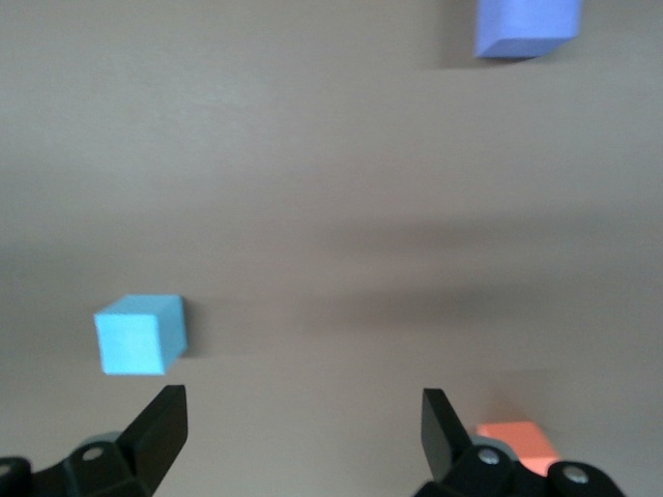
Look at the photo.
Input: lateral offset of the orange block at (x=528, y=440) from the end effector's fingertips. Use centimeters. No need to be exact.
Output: My estimate is 22 centimeters to the right.
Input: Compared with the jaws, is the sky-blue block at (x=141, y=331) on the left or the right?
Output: Easy: left.
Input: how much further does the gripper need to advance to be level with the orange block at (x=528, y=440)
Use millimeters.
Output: The orange block at (x=528, y=440): 246 millimeters.
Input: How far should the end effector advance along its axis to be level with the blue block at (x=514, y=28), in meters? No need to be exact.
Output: Approx. 0.17 meters.
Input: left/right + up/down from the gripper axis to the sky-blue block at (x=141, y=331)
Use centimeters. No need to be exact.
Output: It's 17 centimeters to the left and 4 centimeters down.
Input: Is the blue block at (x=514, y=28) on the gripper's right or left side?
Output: The blue block at (x=514, y=28)? right.
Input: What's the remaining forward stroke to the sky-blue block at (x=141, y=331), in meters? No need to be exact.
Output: About 0.21 meters.
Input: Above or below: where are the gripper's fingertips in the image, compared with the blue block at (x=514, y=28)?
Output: The gripper's fingertips appear below the blue block at (x=514, y=28) in the image.
